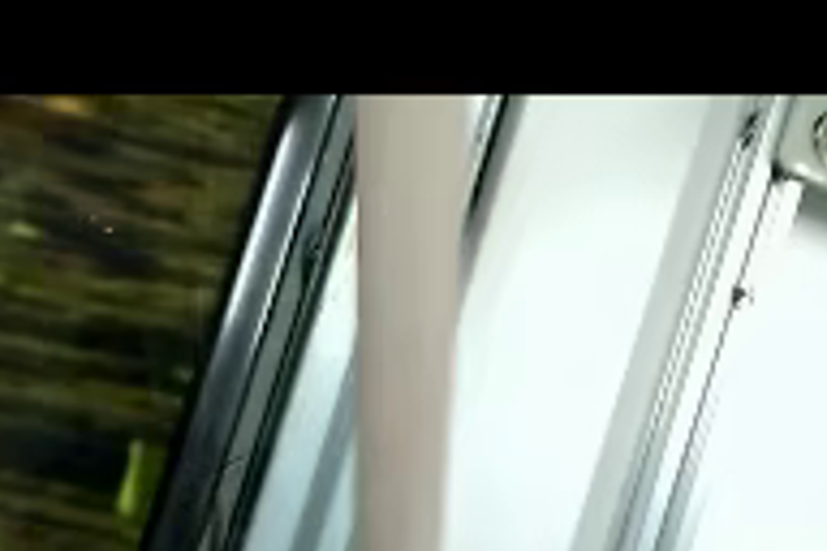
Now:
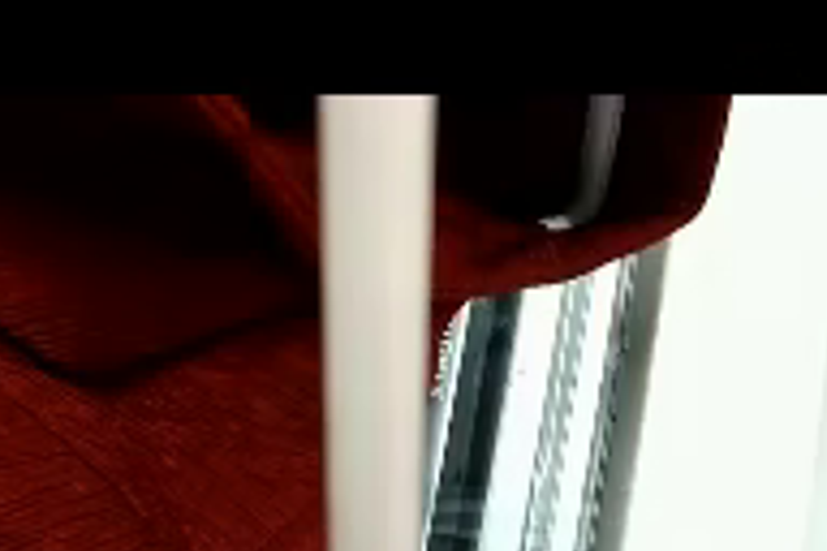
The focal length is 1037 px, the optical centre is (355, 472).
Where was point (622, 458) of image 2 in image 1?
out of view
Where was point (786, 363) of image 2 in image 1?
out of view
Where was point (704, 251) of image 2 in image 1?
out of view
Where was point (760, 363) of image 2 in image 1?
out of view
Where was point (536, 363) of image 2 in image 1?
out of view
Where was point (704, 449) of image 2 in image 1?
out of view
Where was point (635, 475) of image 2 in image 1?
out of view
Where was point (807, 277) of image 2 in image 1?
out of view
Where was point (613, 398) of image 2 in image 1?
out of view
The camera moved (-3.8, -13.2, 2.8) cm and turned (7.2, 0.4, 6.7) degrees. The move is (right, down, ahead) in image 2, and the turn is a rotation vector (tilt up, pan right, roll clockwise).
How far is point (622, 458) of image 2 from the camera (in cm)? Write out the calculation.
In image 1: out of view, so can't triangulate
Depth by eye ~ 30.8 cm
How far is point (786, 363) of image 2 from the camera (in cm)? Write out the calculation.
In image 1: out of view, so can't triangulate
Depth by eye ~ 32.2 cm
